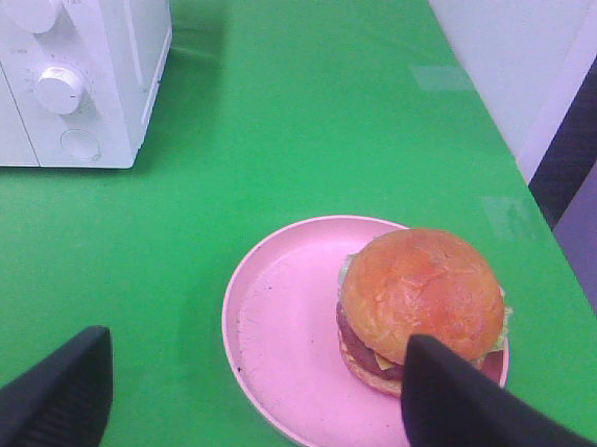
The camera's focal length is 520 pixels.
The sideways correction needed to align the end effector with the pink plate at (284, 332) is 0.9 inches right.
Only counting the approach direction, the burger is forward of the fingertip plane by 6.9 inches.
The lateral offset of the burger from the gripper fingertips is 3.9 inches right.
For the fingertips to be even with the pink plate, the arm must advance 9.8 inches.
